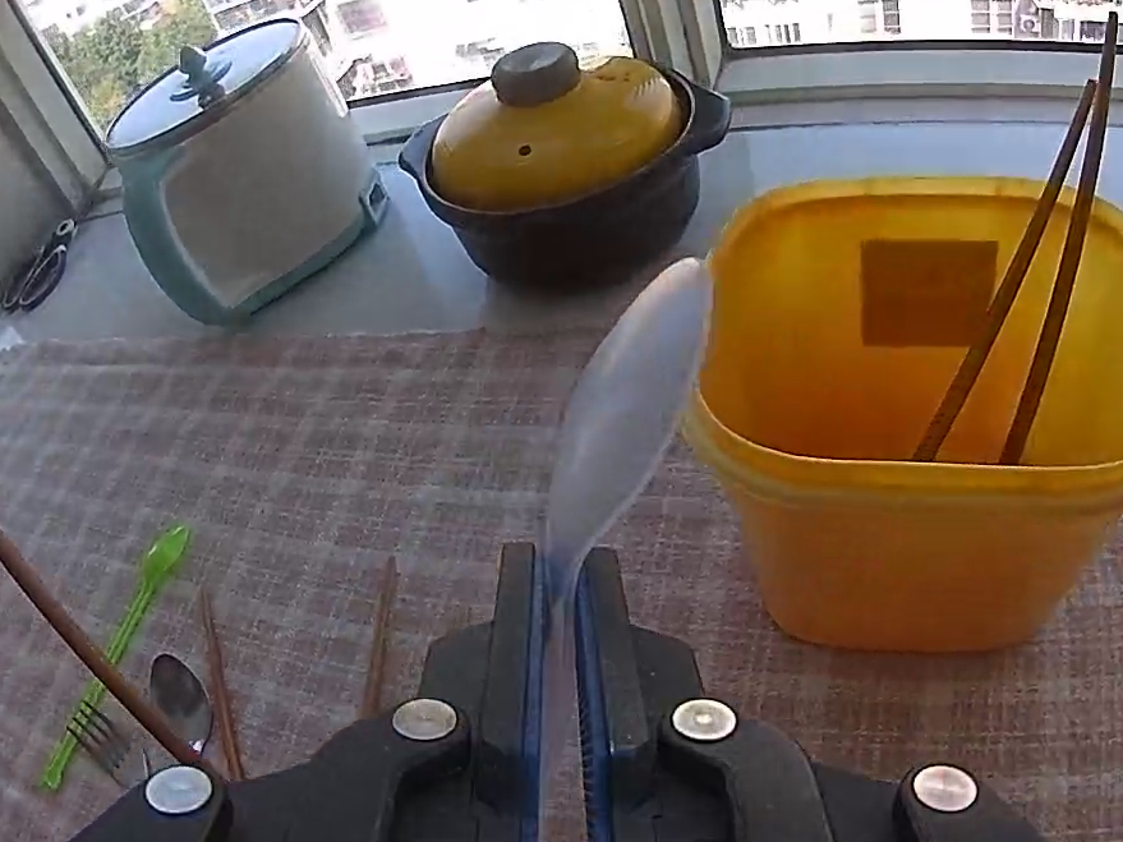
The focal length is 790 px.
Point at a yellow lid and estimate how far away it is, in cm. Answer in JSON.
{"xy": [547, 130], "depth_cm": 40.0}
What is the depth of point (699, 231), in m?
0.462
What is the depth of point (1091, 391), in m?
0.214
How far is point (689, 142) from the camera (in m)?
0.394
